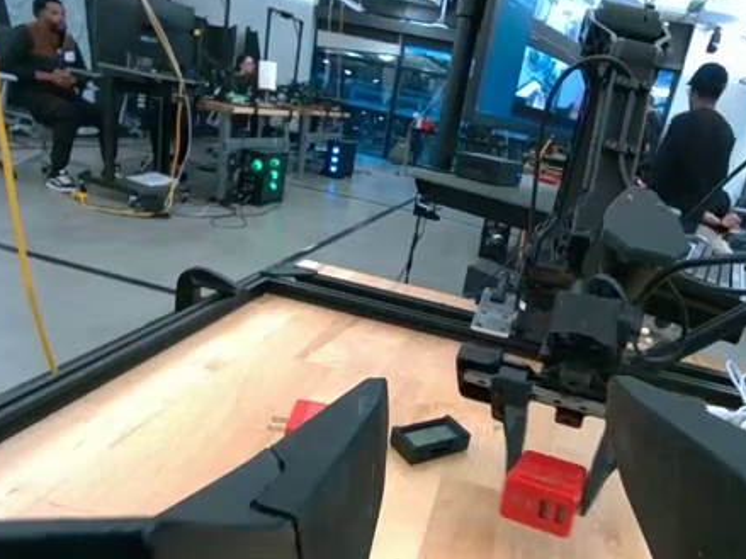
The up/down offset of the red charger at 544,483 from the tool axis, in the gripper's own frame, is 165 mm down.
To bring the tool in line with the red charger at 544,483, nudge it right.
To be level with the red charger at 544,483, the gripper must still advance 182 mm.
